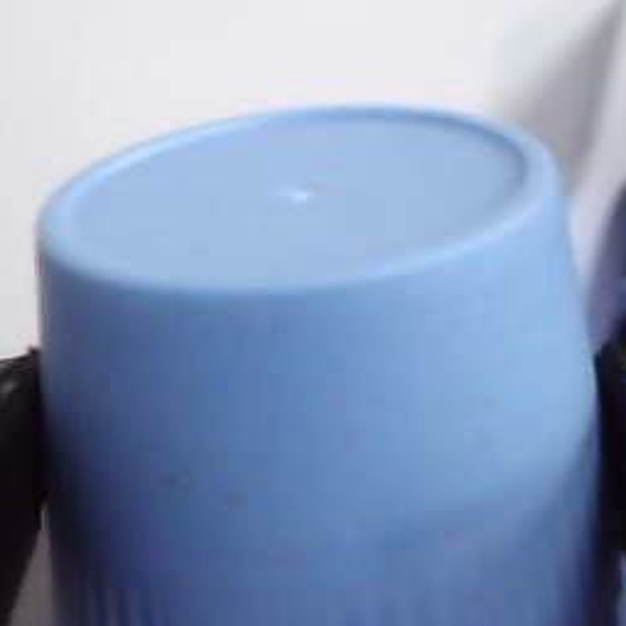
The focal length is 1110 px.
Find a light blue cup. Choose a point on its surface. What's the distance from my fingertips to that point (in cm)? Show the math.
Where the fingertips would meet: at (324, 383), depth ≈ 13.3 cm
Light blue cup: at (308, 281), depth ≈ 9.7 cm
Ahead = object depth - fingertip depth = 9.7 - 13.3 = -3.6 cm
Right of the fingertips ≈ -0.1 cm
Down from the fingertips ≈ -1.6 cm
Total distance = sqrt(ahead^2 + right^2 + down^2) = sqrt((-3.6)^2 + (-0.1)^2 + (-1.6)^2) = 3.9 cm
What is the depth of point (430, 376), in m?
0.099
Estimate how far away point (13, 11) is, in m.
0.732
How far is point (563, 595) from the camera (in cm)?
10.9
